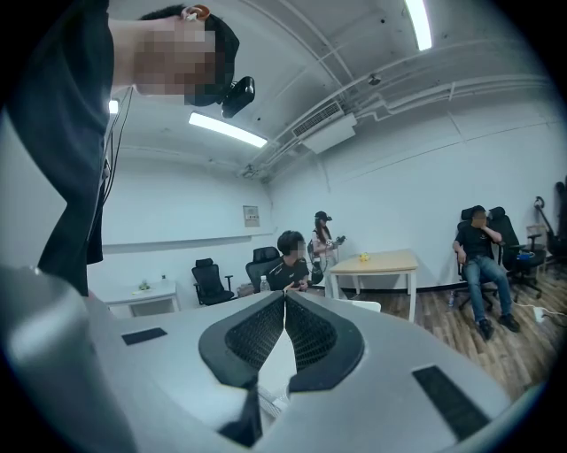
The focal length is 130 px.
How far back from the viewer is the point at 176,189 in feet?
7.267

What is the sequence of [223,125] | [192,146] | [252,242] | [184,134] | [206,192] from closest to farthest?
1. [223,125]
2. [184,134]
3. [192,146]
4. [206,192]
5. [252,242]

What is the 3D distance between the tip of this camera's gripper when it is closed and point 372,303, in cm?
39.4

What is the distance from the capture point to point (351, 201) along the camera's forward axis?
2.295 m

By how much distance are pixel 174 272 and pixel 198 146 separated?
2503 millimetres

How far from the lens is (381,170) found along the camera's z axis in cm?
187.4

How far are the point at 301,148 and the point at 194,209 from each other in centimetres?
272.6

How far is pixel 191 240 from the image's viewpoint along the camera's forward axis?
2329 mm

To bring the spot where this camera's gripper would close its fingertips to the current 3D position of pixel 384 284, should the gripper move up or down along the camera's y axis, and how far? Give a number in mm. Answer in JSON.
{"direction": "down", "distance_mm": 951}

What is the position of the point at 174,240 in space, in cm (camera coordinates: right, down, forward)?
(-202.7, 26.5, 207.4)

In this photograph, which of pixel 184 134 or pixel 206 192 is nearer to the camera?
pixel 184 134

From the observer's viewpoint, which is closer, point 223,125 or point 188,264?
point 223,125

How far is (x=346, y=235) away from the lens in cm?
238.5

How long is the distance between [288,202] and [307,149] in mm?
1358

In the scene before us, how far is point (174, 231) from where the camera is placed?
6.920 feet

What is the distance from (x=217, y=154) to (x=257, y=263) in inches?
96.97

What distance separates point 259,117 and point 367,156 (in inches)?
81.36

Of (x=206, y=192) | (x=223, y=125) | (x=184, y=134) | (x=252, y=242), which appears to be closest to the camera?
(x=223, y=125)

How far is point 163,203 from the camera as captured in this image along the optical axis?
2.016m

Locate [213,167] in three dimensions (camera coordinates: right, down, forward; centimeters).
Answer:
(-166.3, -138.7, 284.3)

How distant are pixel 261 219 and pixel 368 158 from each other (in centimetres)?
279.4

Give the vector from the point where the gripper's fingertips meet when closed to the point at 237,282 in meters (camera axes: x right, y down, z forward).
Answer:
(-1.028, 1.226, 2.698)

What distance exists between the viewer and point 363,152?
6.710ft

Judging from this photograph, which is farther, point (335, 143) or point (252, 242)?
point (252, 242)

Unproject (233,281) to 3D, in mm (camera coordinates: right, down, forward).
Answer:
(-1113, 1237, 2741)

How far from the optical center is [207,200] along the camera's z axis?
8.708 ft

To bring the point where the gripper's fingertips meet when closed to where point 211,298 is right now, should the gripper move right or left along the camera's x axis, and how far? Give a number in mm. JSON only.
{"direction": "left", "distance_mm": 1162}
